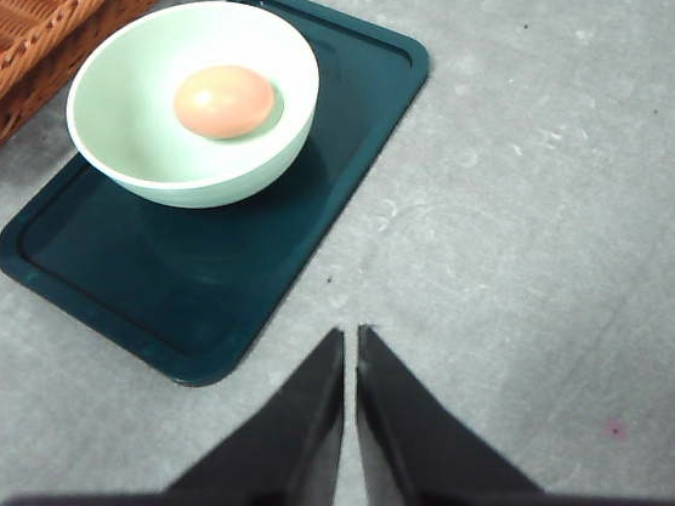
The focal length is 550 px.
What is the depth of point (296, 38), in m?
0.319
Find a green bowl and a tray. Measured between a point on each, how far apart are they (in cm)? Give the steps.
Green bowl: at (134, 155), depth ≈ 32.3 cm
Tray: at (255, 276), depth ≈ 30.5 cm
Gap in the image plane ≈ 10.1 cm
Depth gap = 32.3 − 30.5 = 1.8 cm
Distance = √(gap in the image plane² + depth gap²) = √(10.1² + 1.8²) = 10.3 cm
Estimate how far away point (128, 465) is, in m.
0.262
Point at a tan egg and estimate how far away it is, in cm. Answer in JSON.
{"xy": [226, 102], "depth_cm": 31.7}
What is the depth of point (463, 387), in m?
0.275
